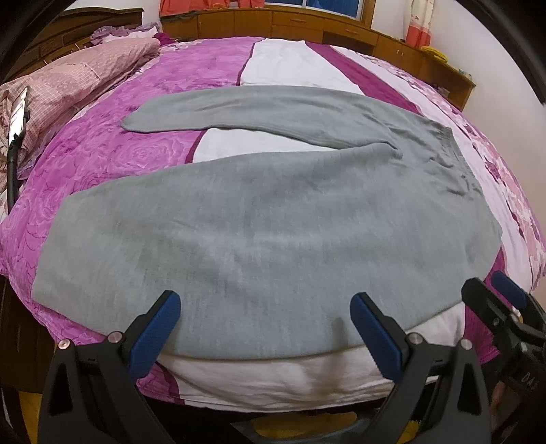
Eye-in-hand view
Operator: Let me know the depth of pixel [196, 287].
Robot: 12.8 cm
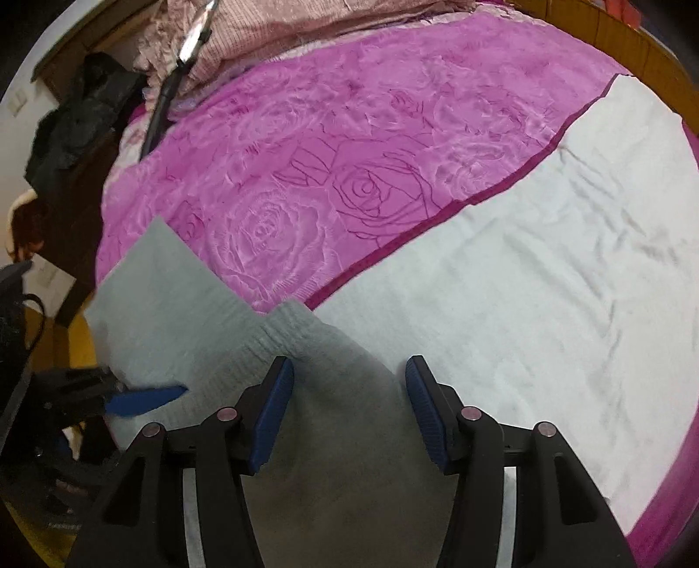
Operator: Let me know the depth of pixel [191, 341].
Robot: 14.2 cm
